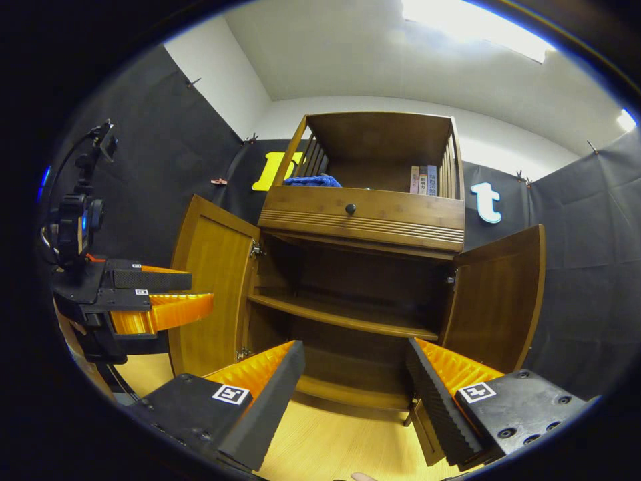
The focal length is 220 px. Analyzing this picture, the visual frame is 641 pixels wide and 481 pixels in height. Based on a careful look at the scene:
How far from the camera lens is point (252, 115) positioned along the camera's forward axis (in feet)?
6.525

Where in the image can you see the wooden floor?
(338,448)

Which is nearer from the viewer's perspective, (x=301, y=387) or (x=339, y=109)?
(x=301, y=387)

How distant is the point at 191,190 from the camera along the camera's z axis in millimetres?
985

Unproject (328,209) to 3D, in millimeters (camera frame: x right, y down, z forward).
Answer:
(21, -93, 559)

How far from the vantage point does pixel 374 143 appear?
2.861 ft

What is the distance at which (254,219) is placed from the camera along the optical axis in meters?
1.167

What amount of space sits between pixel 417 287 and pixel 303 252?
486mm

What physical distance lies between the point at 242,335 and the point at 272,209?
17.28 inches

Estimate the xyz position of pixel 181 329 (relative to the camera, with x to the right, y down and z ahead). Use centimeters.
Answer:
(-31.9, 21.5, 36.2)

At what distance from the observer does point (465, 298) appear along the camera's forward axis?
1.103 feet

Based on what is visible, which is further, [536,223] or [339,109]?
[339,109]

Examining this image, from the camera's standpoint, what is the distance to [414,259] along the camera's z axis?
53.9 cm

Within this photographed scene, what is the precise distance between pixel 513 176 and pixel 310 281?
4.884 ft

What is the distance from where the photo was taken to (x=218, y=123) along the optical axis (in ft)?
3.398

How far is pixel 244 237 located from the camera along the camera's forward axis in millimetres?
557

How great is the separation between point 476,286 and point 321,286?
0.625 metres

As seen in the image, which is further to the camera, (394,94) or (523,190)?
(394,94)

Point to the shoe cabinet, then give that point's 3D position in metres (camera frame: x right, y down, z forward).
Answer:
(358, 267), at (0.151, 0.122, 0.829)
